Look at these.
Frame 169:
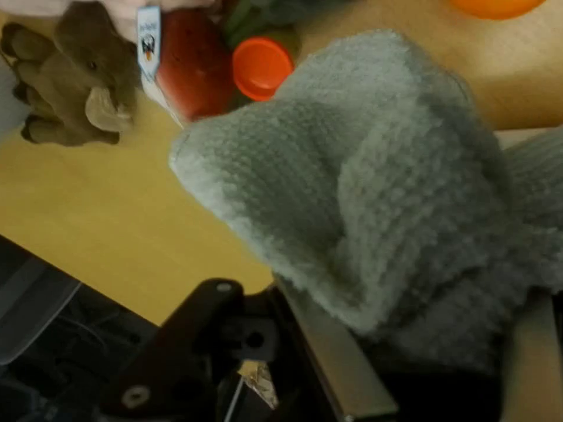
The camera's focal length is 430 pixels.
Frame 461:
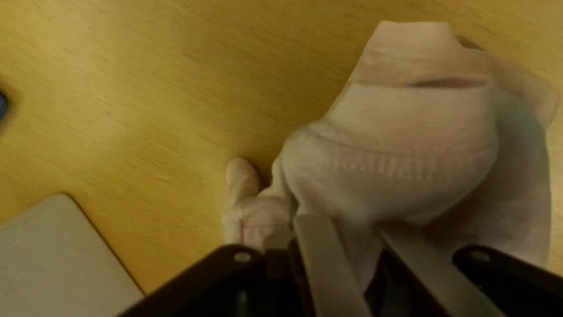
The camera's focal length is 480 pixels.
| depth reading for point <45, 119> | 44.2cm |
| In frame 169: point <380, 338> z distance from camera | 9.9cm |
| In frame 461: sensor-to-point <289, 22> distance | 35.2cm |
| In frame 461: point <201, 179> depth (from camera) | 42.0cm |
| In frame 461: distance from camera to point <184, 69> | 38.7cm |
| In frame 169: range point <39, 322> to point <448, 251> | 85.5cm |
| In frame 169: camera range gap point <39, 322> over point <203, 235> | 19.9cm |
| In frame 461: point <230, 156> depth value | 40.5cm |
